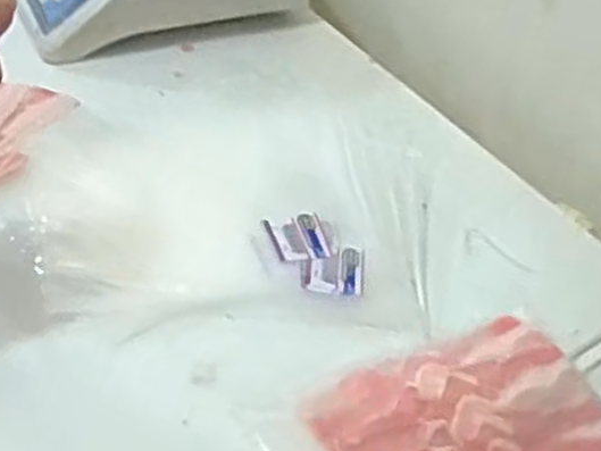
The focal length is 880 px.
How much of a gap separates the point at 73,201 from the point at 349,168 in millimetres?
271

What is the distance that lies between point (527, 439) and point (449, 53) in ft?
1.703

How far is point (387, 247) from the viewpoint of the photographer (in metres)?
0.824

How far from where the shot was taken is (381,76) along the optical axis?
1.003 metres

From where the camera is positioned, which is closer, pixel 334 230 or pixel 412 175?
pixel 334 230

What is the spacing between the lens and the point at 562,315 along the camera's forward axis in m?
0.824

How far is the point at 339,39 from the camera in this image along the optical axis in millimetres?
1043

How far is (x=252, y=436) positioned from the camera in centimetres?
66.9

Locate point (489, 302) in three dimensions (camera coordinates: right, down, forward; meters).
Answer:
(0.162, 0.067, 0.819)

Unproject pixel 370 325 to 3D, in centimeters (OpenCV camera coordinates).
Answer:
(5.5, 8.2, 75.3)

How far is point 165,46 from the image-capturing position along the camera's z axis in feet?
3.162

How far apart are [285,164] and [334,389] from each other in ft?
0.802

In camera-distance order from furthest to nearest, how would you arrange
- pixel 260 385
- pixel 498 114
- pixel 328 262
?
pixel 498 114 → pixel 328 262 → pixel 260 385

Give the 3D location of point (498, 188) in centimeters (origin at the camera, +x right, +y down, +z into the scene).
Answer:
(19.3, -3.9, 92.2)

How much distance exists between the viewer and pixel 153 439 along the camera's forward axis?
65.5cm

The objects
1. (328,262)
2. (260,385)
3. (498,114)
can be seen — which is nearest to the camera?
(260,385)

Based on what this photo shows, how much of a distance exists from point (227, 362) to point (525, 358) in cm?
23.8

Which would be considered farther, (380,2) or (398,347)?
(380,2)

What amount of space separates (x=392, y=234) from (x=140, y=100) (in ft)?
0.946

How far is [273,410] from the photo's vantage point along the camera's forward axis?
2.248 feet

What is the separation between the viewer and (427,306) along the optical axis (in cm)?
79.9

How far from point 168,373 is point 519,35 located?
552 mm
